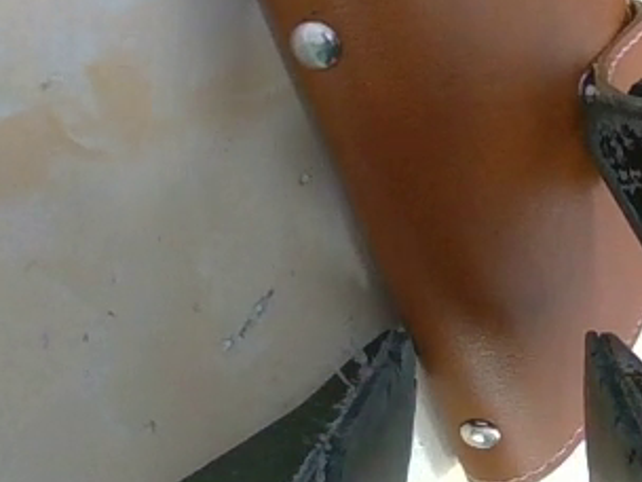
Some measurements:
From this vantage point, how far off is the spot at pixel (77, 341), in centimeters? Depth: 11.4 centimeters.
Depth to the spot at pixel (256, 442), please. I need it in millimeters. I'd estimate 100 millimeters.
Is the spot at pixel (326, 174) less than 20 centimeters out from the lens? yes
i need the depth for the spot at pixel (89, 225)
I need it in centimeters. Roughly 11.3 centimeters from the viewpoint.
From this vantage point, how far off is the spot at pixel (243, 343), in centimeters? About 13.2 centimeters.
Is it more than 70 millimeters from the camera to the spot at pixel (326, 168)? yes
